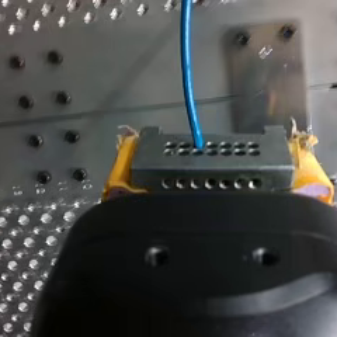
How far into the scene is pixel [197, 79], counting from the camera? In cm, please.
30.8 centimetres.
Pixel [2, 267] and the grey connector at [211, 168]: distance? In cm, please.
31.5 centimetres.
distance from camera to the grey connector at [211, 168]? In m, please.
0.117 metres.
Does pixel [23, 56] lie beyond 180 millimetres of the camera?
Yep.
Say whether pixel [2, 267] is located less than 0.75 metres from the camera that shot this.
Yep.
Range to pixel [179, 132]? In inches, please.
12.7 inches.
